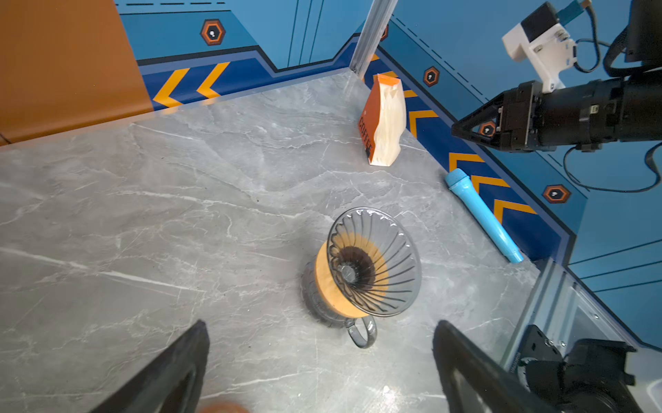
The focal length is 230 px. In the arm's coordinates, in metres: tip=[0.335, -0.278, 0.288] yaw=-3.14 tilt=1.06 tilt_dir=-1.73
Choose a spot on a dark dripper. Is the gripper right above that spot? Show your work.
Dark dripper: pixel (368, 264)
Where the gripper would land: (262, 354)
Error right in the image ≈ 0.112 m
Error up in the image ≈ 0.089 m
Image right, in the arm's axes = (cos(yaw), sin(yaw)) = (cos(-3.14), sin(-3.14)) = (-1.000, -0.002)
Image up, in the arm's axes = (-sin(yaw), cos(yaw)) = (0.002, -1.000)
Move = error right × image right + error up × image up = 0.112 × (-1.000, -0.002) + 0.089 × (0.002, -1.000) = (-0.112, -0.089) m
Target = tip + move = (0.335, -0.278) + (-0.112, -0.089) = (0.223, -0.367) m
Length of the move = √((-0.112)² + (-0.089)²) = 0.143 m
Lined up (within 0.02 m)? 0.143 ≥ 0.02, so no
